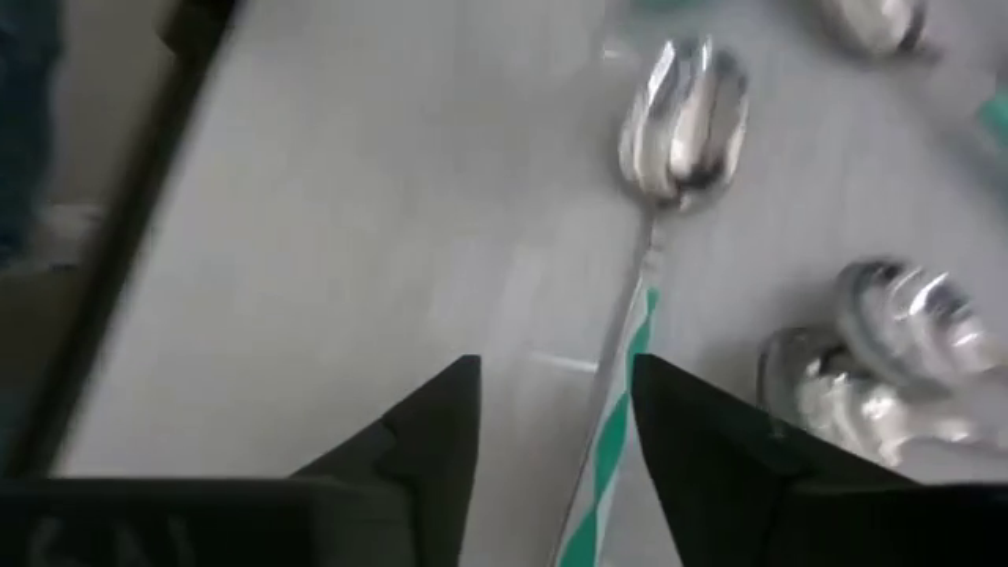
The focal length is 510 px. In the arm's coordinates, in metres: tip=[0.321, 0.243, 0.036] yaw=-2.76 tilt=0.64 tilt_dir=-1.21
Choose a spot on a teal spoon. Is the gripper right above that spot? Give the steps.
Teal spoon: at (670, 150)
Spot straight below the gripper: (541, 386)
Offset right in the image ≈ 0.038 m
Offset up in the image ≈ 0.067 m
Image right, in the arm's axes = (cos(yaw), sin(yaw)) = (cos(-2.76), sin(-2.76)) = (-0.928, -0.372)
Image up, in the arm's axes = (-sin(yaw), cos(yaw)) = (0.372, -0.928)
Move = offset right * image right + offset up * image up = 0.038 * (-0.928, -0.372) + 0.067 * (0.372, -0.928) = (-0.010, -0.076) m
New position = tip + move = (0.321, 0.243) + (-0.010, -0.076) = (0.311, 0.167) m
Length of the move = sqrt((-0.010)^2 + (-0.076)^2) = 0.077 m
Lined up (within 0.02 m)? 0.077 >= 0.02, so no
